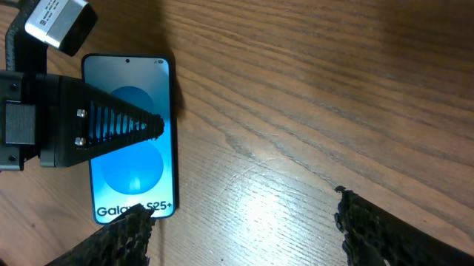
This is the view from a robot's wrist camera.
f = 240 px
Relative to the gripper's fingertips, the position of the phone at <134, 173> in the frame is higher.
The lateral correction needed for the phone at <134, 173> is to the left.
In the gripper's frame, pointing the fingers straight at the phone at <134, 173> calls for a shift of 0.10 m left and 0.06 m down.
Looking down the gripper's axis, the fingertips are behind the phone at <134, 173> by 0.12 m.
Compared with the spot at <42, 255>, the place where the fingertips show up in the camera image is higher.
